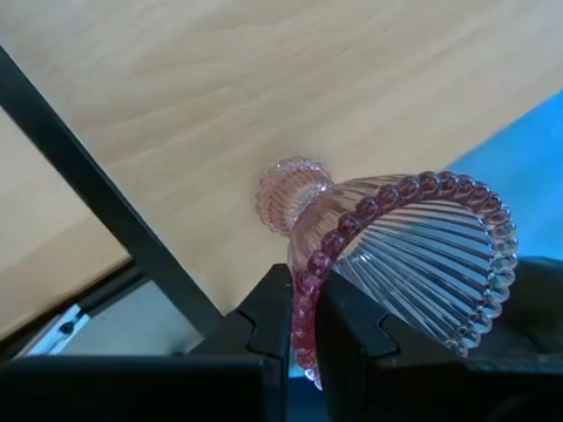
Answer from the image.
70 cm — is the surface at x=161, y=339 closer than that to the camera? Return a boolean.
true
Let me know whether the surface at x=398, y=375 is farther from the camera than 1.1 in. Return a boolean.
true
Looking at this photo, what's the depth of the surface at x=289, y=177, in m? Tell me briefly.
The range from the camera to the surface at x=289, y=177 is 0.165 m.
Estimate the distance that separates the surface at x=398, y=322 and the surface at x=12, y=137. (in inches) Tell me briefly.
Measured in 3D, the distance from the surface at x=398, y=322 to the surface at x=12, y=137 is 11.9 in.
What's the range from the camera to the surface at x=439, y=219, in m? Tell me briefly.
Measured from the camera, the surface at x=439, y=219 is 0.122 m away.
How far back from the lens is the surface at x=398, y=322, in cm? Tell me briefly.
In this image, the depth of the surface at x=398, y=322 is roughly 7.1 cm.
